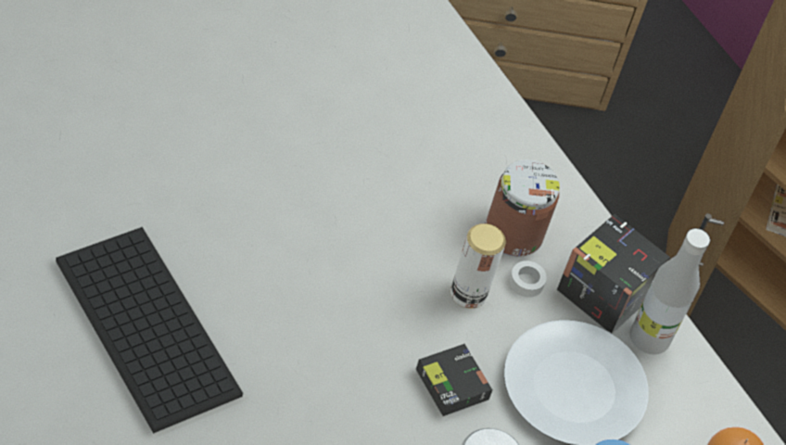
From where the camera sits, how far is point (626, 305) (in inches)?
93.16

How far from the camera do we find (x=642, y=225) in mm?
3664

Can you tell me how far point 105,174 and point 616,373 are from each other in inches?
30.55

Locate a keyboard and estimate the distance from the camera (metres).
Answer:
(148, 329), 2.280 metres

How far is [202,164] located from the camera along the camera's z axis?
2489 mm

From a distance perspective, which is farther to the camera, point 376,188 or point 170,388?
point 376,188

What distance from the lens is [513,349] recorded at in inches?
92.60

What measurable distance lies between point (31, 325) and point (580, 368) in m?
0.748

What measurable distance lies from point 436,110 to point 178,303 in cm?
54.9

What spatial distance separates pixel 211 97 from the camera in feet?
8.434

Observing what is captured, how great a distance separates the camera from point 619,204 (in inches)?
145.32

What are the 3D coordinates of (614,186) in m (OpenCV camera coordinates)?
(0.482, -0.077, 3.720)

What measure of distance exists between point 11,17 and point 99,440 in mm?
755

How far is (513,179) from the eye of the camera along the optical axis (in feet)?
7.874

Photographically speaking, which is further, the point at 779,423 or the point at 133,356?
the point at 779,423

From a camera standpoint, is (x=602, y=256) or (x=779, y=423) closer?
(x=602, y=256)

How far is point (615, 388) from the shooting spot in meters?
2.354

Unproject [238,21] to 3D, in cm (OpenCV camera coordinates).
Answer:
(-24.1, -31.3, 267.6)
